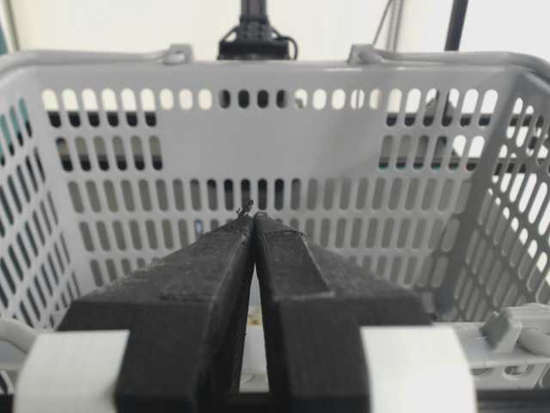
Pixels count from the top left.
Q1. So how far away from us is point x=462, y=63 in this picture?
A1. 38.5cm

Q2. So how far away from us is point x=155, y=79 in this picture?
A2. 37.9cm

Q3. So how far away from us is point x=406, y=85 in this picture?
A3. 38.9cm

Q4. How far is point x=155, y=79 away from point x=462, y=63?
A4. 21.6cm

